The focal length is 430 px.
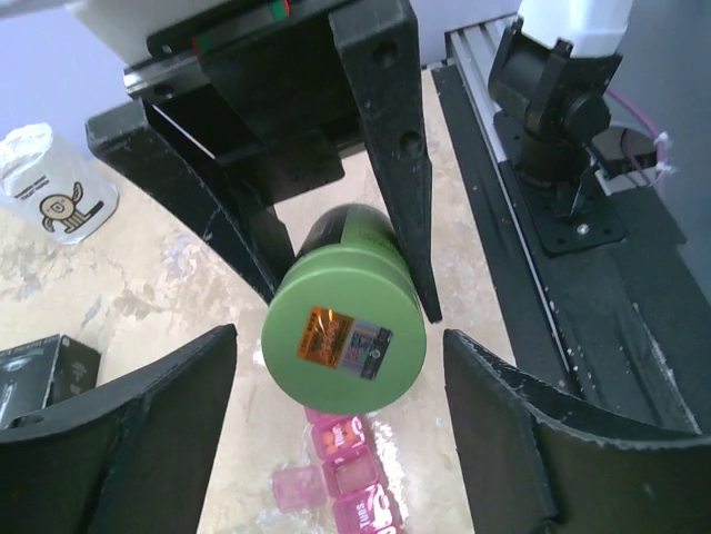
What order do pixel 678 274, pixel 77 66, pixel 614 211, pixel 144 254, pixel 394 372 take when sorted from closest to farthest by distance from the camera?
pixel 394 372 < pixel 678 274 < pixel 614 211 < pixel 144 254 < pixel 77 66

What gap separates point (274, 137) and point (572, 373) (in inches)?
11.62

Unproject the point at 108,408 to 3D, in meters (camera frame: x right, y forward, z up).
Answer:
(-0.048, 0.080, -0.026)

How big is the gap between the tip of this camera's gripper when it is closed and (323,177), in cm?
8.6

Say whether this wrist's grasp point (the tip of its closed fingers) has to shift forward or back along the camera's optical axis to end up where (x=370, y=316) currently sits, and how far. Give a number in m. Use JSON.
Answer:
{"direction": "back", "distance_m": 0.025}

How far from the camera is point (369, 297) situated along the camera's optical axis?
121mm

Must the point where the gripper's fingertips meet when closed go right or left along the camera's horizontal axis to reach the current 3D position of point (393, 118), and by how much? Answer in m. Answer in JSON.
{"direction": "right", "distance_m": 0.018}

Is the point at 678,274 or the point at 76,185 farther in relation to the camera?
the point at 76,185

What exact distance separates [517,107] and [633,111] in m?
0.182

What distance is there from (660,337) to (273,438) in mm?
320

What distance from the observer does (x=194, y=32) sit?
12.3 centimetres

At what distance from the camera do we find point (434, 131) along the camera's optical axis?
521 mm

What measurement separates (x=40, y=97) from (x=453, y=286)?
669 millimetres

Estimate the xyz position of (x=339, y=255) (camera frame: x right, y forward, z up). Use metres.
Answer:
(-0.007, 0.128, 0.004)

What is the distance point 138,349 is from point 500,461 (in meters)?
0.449

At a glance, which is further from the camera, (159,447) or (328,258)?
(328,258)

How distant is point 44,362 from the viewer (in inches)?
15.93

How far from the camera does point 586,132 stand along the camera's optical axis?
1.110ft

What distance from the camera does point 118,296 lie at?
0.501 meters

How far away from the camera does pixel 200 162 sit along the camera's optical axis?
0.147m

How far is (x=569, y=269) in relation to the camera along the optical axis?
14.93 inches

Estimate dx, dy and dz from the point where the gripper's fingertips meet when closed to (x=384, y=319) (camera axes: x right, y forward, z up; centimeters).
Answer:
(1.4, -2.5, 1.0)

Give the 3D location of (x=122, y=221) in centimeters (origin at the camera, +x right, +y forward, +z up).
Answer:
(-31.9, 57.2, 6.5)

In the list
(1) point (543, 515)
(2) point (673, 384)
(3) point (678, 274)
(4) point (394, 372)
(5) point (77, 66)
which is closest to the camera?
(1) point (543, 515)

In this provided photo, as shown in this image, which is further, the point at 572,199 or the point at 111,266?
the point at 111,266

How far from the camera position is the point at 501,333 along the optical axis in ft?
1.212

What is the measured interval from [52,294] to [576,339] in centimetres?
58.6
